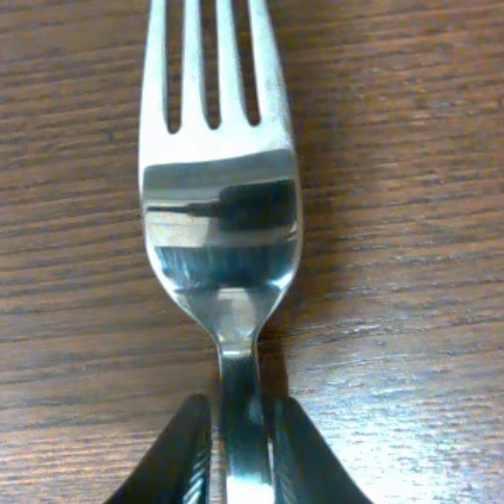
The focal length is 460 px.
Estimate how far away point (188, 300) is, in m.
0.080
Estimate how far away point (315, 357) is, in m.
0.095
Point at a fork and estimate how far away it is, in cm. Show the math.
Position in the image: (219, 172)
Edges: (148, 254), (300, 246)
Size in pixels = sqrt((300 - 148)**2 + (254 - 246)**2) = 152 px
Actual size ~ 2.6 cm
Depth = focal length * actual size / size in pixels = 460 * 2.6 / 152 = 7.9 cm
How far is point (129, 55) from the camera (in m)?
0.087
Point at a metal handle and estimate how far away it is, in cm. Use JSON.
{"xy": [252, 447], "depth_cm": 8.9}
